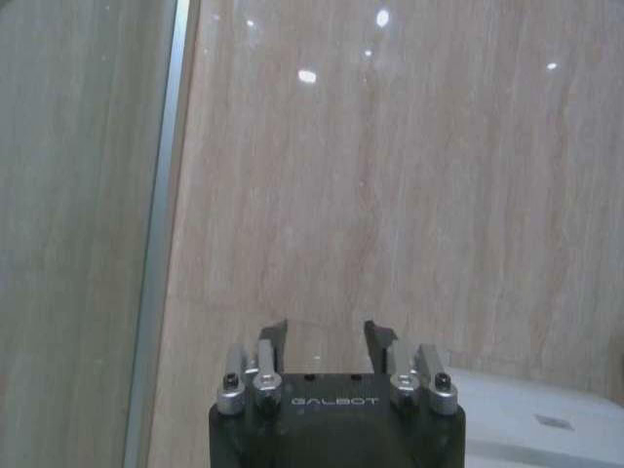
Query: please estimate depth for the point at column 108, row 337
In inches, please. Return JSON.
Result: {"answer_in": 21.4}
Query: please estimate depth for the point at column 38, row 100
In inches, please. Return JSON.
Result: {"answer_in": 22.5}
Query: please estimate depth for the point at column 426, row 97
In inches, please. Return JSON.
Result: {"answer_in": 25.0}
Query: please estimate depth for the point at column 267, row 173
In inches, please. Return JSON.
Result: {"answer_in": 24.2}
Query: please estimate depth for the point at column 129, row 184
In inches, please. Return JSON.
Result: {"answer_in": 22.1}
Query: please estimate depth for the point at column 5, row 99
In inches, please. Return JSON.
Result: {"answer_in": 22.9}
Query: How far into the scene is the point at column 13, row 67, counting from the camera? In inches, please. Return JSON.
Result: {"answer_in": 22.9}
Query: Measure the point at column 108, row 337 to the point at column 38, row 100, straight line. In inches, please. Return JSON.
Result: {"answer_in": 13.7}
